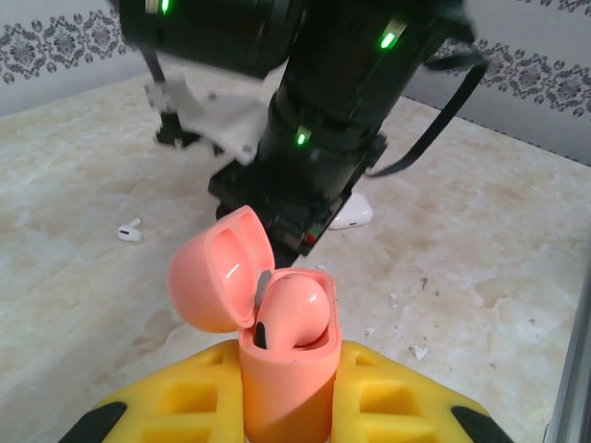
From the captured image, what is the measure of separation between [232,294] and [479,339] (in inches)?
12.47

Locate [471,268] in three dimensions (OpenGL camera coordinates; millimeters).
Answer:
(180, -49, -390)

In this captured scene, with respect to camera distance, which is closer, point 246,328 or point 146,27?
point 246,328

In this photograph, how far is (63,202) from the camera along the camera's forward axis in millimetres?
399

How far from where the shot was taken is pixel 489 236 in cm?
43.1

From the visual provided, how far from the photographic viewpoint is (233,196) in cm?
20.1

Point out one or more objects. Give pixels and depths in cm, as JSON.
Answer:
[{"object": "coral charging case", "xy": [284, 396], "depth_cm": 6.9}, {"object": "rounded white case", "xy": [354, 214], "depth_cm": 40.8}, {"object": "white earbud", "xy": [130, 229], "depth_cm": 36.5}]

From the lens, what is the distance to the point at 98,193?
1.362 feet

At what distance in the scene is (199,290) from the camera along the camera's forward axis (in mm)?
70

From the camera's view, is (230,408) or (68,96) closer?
(230,408)

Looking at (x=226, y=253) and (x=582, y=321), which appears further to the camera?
(x=582, y=321)

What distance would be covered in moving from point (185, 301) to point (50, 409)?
0.839ft

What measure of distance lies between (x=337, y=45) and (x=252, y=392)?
0.136 meters

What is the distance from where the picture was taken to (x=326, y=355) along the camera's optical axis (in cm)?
6.9

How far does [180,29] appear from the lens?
0.138 metres

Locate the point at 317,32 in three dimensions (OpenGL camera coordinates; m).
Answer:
(0.009, 0.079, -0.158)

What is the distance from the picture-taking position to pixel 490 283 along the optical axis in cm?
37.8

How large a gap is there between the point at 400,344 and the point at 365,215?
0.478 ft
